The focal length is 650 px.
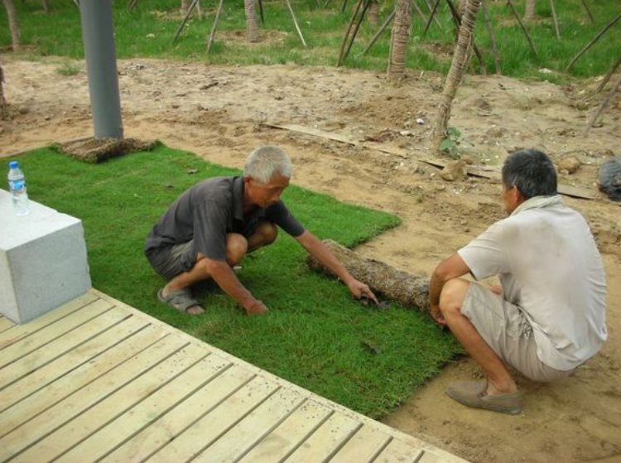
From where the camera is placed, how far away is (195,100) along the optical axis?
9.33 meters

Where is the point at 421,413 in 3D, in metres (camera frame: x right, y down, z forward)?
(0.56, 0.92, 3.28)

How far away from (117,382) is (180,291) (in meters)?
1.20

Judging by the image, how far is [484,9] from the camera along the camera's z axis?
10547 mm

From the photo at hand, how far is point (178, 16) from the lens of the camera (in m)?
16.0

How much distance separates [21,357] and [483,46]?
10484mm

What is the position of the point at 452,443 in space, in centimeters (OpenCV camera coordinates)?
(67, 100, 308)

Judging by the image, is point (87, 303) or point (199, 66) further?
point (199, 66)

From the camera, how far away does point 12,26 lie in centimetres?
1241

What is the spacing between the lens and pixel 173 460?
249 centimetres

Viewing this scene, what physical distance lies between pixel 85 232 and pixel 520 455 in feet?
11.9

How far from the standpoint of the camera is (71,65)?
37.4 ft

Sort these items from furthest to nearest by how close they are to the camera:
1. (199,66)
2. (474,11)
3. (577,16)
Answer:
(577,16), (199,66), (474,11)

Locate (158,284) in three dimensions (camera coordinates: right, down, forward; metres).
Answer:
(-1.02, 0.36, 4.38)

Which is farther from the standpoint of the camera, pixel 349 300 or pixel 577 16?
pixel 577 16

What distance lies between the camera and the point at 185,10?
1574 centimetres

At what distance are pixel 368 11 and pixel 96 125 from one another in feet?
30.2

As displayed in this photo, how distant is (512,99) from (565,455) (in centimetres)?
687

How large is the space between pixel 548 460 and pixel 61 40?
42.7 ft

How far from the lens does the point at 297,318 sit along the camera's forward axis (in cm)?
392

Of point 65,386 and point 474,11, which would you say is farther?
point 474,11

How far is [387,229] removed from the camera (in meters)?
5.48

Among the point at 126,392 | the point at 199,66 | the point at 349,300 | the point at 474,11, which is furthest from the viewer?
the point at 199,66
